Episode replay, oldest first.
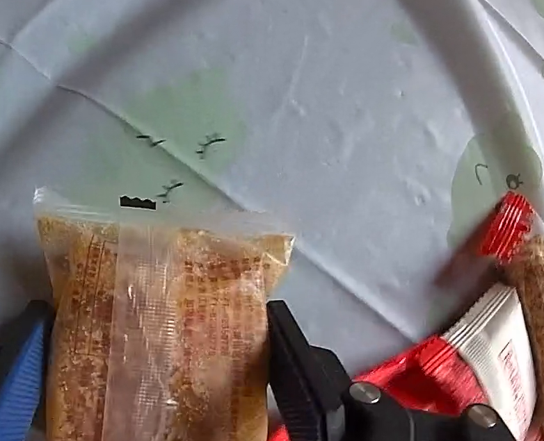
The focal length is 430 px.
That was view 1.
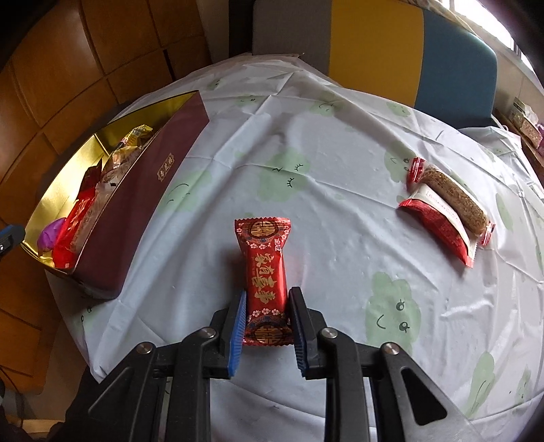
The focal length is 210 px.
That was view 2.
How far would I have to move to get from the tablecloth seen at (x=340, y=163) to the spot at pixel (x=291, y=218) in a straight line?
~3.3 in

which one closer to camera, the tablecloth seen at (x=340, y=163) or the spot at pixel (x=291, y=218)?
The spot at pixel (x=291, y=218)

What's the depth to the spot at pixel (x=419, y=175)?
~6.4 in

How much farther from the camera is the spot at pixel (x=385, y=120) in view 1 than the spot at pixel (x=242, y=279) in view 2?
0.8 in

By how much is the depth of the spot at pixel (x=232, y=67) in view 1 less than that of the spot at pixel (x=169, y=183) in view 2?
2.0 in

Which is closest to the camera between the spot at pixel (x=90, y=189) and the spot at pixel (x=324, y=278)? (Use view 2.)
The spot at pixel (x=324, y=278)

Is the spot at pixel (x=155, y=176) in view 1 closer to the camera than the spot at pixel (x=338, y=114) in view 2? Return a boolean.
True

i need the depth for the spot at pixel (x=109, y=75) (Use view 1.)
~5.5 in

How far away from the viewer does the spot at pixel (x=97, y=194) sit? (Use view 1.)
~5.0 in

